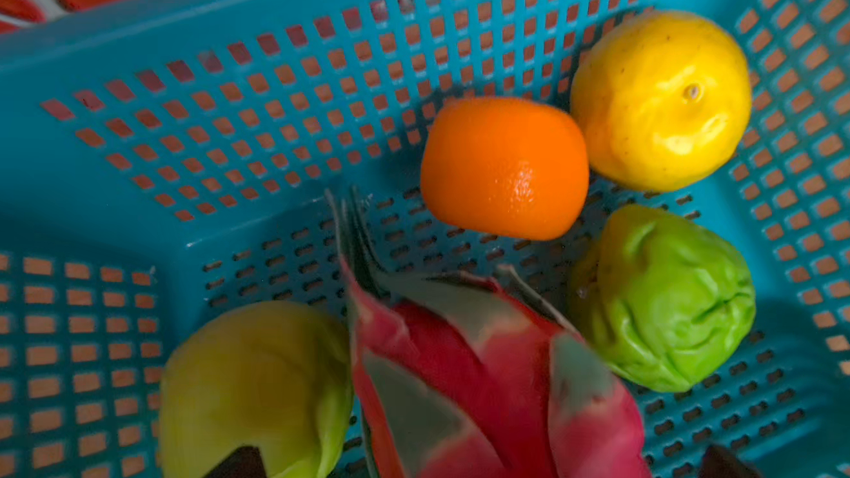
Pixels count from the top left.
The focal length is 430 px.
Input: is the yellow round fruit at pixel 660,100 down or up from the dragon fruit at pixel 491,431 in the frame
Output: Up.
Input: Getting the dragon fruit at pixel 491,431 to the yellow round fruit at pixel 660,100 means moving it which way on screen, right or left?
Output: Right.
